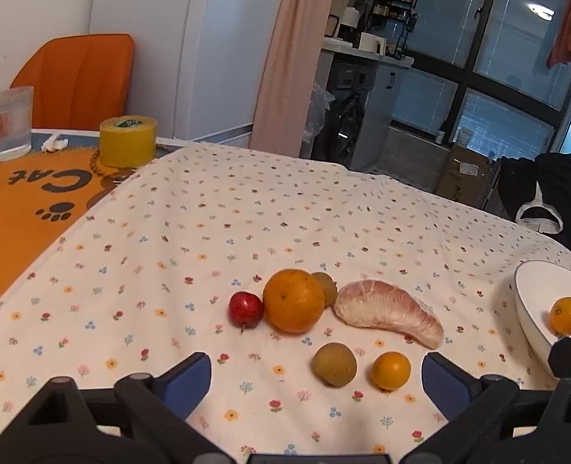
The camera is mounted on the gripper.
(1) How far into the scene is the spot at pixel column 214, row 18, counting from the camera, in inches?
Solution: 32.3 in
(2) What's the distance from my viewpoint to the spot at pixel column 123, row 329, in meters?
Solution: 0.215 m
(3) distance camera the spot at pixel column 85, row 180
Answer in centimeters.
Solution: 39.0 cm
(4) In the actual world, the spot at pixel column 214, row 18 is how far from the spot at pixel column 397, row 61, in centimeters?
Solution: 171.2 cm
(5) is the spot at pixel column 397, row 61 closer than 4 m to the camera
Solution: yes
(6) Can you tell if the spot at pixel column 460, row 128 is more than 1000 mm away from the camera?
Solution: yes
